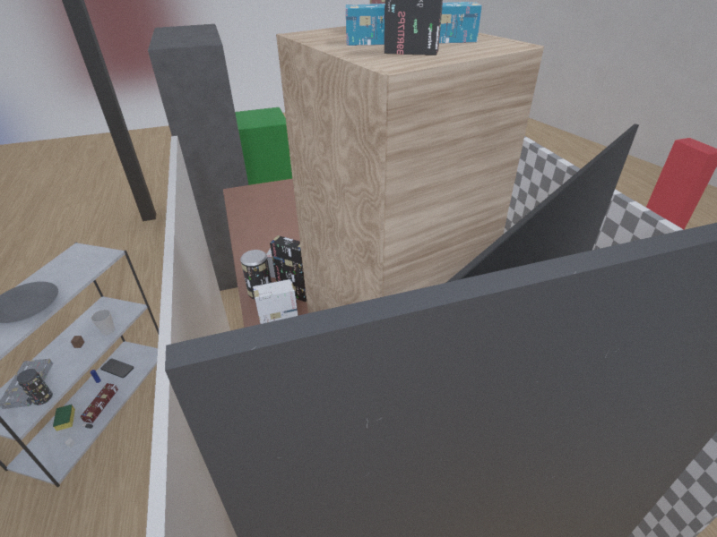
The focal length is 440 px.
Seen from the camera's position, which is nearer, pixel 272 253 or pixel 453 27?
pixel 453 27

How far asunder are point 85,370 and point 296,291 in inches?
45.55

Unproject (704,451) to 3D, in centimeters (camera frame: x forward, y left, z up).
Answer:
(96.3, -75.4, -40.0)

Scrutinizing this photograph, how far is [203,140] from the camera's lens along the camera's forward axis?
2088 millimetres

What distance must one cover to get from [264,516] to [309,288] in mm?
649

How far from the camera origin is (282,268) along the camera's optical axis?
1.12 meters

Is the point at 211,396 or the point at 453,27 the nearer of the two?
the point at 211,396

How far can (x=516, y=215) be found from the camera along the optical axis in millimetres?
1449

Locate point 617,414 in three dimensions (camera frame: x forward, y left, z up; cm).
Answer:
(47.9, -28.2, -15.9)

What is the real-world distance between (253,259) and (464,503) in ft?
2.53

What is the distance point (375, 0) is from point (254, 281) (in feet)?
2.27

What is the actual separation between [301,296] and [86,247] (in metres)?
1.27

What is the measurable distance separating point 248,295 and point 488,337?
3.060 ft

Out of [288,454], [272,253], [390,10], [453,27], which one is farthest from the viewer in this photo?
[272,253]

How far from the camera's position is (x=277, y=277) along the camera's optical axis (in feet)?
3.77

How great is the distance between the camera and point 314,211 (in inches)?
32.26

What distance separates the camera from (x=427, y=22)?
0.55m

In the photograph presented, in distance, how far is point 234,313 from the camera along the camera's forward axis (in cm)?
246.5

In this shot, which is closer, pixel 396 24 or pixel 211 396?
pixel 211 396

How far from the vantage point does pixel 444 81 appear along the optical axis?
21.28 inches

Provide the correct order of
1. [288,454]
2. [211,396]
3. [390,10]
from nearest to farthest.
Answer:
1. [211,396]
2. [288,454]
3. [390,10]

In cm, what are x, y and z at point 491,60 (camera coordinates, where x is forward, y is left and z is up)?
(56.1, -16.9, 26.5)

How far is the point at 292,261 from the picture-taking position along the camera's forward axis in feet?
3.56
